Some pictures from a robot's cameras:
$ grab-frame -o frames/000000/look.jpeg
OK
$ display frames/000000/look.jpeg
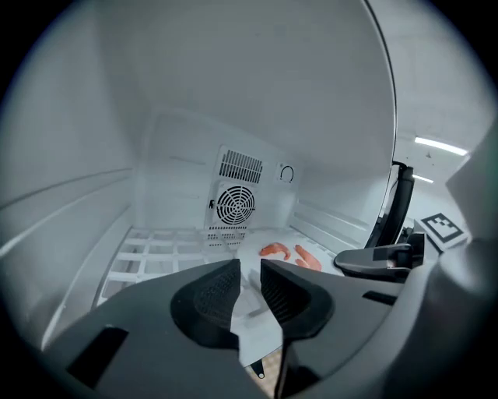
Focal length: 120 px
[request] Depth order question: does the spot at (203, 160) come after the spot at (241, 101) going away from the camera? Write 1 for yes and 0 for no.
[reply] 1
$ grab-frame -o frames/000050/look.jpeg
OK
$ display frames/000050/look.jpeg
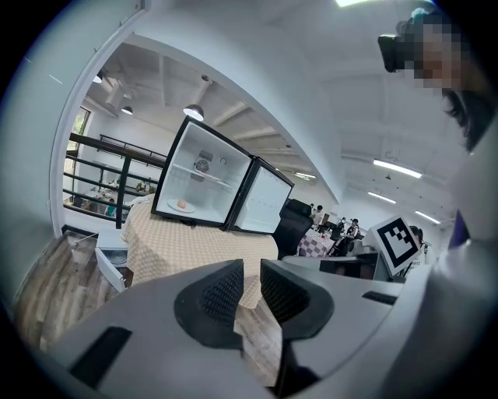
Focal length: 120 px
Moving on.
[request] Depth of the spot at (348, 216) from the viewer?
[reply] Around 4544mm.
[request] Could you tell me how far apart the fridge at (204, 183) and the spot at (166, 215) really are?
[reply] My estimate is 345mm.
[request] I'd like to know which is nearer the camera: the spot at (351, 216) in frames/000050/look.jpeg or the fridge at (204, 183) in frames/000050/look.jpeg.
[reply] Going with the fridge at (204, 183) in frames/000050/look.jpeg.
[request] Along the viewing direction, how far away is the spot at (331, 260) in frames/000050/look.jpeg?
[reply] 117mm, roughly.
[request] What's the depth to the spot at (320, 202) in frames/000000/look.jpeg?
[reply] About 259mm.
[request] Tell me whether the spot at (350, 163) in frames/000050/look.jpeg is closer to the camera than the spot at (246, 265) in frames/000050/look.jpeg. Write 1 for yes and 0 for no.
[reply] 0
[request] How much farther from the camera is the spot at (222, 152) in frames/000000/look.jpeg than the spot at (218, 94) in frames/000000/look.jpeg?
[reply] 109mm.
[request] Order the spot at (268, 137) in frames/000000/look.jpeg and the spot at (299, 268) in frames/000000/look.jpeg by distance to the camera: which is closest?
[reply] The spot at (299, 268) in frames/000000/look.jpeg is closer to the camera.
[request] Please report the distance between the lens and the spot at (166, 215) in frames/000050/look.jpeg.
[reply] Roughly 491mm from the viewpoint.
